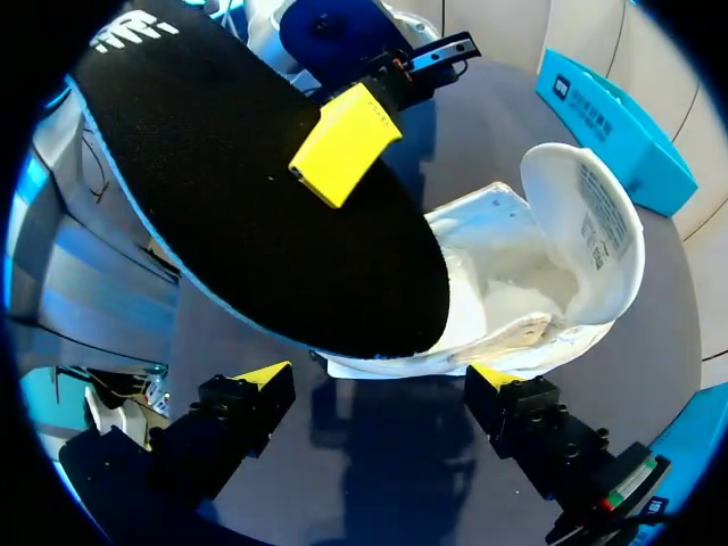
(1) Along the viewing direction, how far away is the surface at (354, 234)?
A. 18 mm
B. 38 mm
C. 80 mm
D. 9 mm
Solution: C
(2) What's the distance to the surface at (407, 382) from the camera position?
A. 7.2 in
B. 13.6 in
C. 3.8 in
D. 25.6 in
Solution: A
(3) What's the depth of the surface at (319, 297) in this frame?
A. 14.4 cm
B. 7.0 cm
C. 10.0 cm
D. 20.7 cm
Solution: B
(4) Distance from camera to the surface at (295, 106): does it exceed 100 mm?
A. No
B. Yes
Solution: A
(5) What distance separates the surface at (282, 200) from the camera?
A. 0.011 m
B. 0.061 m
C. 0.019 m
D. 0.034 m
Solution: B
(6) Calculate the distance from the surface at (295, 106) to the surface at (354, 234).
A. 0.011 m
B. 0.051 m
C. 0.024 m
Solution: B
